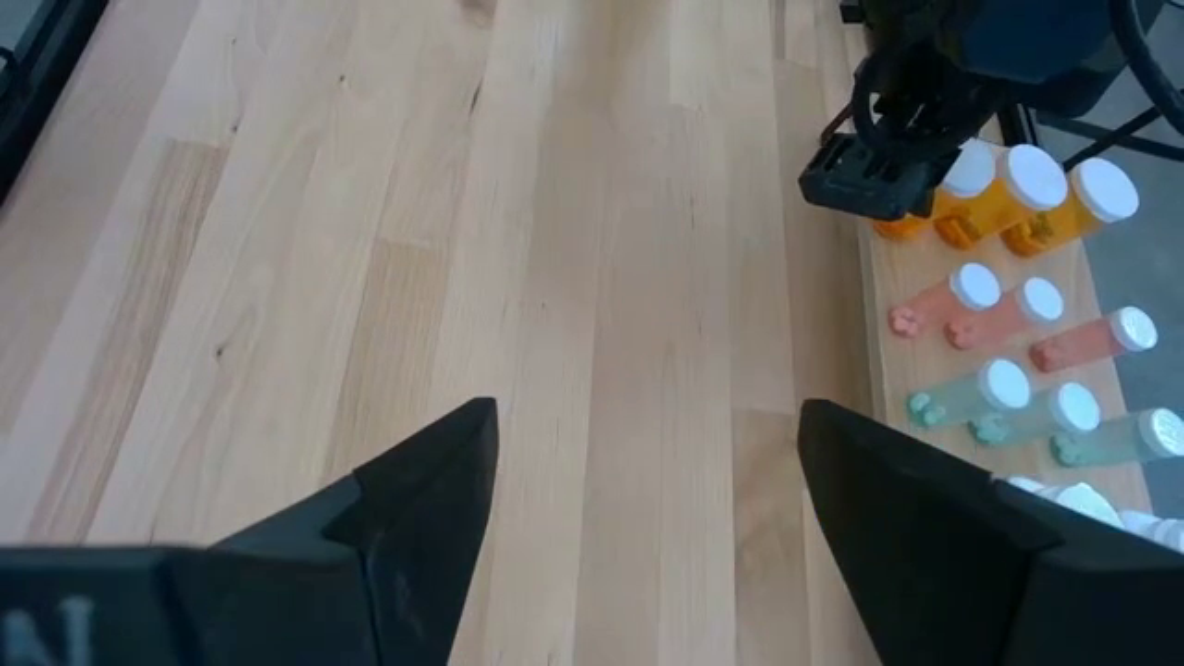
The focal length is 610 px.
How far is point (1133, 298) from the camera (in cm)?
175.6
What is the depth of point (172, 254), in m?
0.334
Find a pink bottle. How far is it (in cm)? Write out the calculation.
Position in the image: (964, 295)
Edge pixels: (888, 321), (996, 278)
Apparent size = √((996 - 888)² + (321 - 278)²) = 116 px
True size ≈ 6.7 cm
Depth = focal length × true size / apparent size = 610 × 6.7 / 116 = 35.2 cm
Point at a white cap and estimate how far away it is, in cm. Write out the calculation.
Position in the image: (1103, 185)
Edge pixels: (1083, 161), (1128, 218)
Apparent size = √((1128 - 1083)² + (218 - 161)²) = 73 px
True size ≈ 4.5 cm
Depth = focal length × true size / apparent size = 610 × 4.5 / 73 = 37.6 cm
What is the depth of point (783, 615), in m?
0.349
